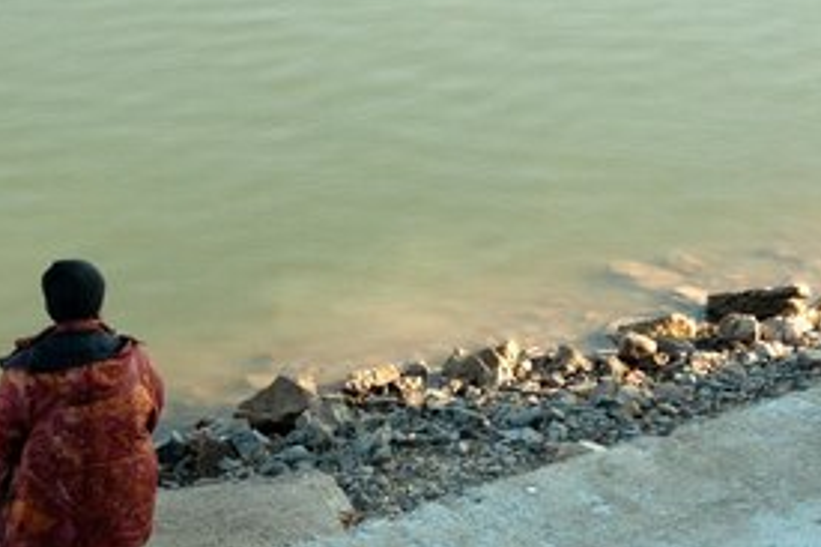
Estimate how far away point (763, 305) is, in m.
9.414
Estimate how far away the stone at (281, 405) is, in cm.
836.7
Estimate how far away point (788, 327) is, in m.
9.008
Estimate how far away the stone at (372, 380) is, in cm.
887.5
